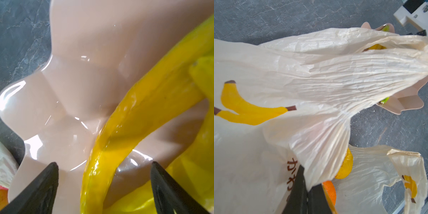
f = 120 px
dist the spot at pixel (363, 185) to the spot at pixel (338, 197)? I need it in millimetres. Roughly 58 mm
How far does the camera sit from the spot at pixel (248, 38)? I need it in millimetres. Roughly 270 mm
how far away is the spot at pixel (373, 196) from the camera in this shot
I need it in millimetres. Roughly 263 mm
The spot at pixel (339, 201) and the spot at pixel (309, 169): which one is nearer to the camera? The spot at pixel (309, 169)
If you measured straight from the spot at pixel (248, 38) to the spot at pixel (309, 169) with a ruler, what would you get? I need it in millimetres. Roughly 322 mm
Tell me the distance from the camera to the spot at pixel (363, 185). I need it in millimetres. Roughly 273 mm
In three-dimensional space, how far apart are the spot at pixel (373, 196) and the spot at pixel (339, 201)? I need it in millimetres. Roughly 69 mm
